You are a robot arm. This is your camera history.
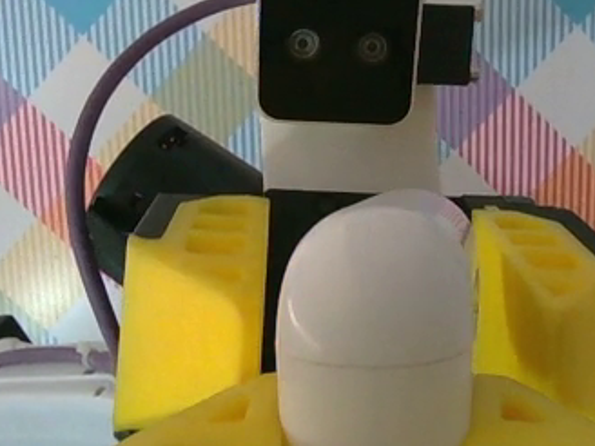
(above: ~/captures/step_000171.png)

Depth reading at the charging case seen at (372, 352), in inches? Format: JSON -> {"value_in": 2.8}
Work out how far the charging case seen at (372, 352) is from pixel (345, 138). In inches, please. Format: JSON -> {"value_in": 5.1}
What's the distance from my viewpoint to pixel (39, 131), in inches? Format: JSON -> {"value_in": 29.3}
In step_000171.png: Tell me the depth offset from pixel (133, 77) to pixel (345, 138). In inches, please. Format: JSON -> {"value_in": -21.0}
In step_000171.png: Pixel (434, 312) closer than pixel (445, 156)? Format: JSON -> {"value": true}
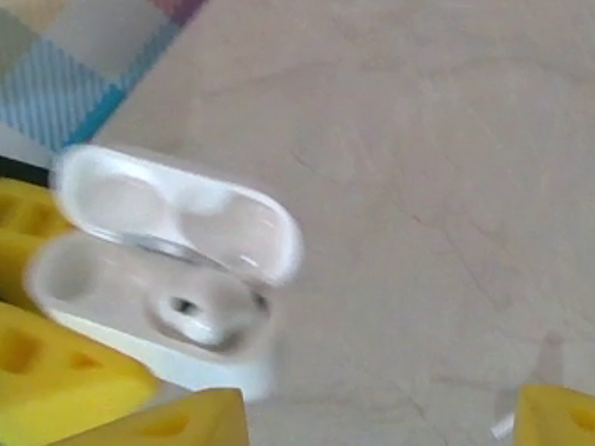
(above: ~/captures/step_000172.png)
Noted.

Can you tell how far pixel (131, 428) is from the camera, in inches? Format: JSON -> {"value_in": 3.3}
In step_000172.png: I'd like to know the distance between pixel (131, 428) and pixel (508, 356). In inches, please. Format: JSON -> {"value_in": 12.2}
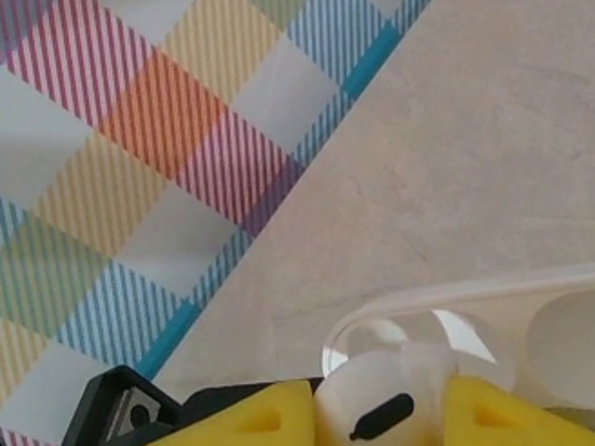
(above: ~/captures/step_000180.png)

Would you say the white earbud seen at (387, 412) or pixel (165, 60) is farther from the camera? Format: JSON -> {"value": "pixel (165, 60)"}
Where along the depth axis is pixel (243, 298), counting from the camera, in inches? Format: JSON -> {"value_in": 24.8}
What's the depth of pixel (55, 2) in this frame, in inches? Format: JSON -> {"value_in": 22.4}
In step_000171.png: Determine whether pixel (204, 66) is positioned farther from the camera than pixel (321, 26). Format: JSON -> {"value": true}
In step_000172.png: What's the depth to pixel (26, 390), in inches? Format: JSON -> {"value_in": 6.4}
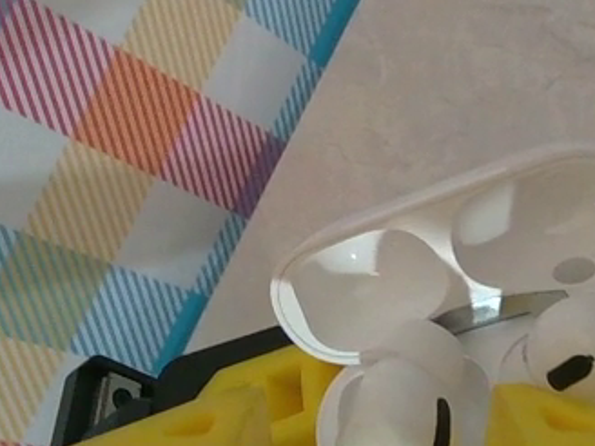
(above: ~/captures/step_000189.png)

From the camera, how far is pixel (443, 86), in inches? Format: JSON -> {"value_in": 21.2}
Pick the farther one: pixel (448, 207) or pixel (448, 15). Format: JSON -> {"value": "pixel (448, 15)"}
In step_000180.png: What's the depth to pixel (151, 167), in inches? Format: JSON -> {"value_in": 25.8}
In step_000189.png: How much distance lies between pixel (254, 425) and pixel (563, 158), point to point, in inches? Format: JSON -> {"value_in": 2.0}
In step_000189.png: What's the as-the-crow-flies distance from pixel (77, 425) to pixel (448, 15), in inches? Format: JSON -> {"value_in": 18.7}
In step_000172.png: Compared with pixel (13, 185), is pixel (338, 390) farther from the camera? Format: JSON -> {"value": true}
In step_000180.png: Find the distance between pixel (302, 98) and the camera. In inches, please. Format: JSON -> {"value_in": 27.8}
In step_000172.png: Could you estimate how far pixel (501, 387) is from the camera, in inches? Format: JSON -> {"value_in": 14.1}
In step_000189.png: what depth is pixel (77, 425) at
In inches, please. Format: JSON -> {"value_in": 6.9}
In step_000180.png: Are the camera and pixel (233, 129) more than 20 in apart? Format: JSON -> {"value": true}
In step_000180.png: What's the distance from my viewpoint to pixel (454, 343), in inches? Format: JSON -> {"value_in": 3.9}
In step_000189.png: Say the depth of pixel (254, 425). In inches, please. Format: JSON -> {"value_in": 3.5}
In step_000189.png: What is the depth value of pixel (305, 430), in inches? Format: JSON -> {"value_in": 5.0}
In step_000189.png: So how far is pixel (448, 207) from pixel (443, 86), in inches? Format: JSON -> {"value_in": 18.1}
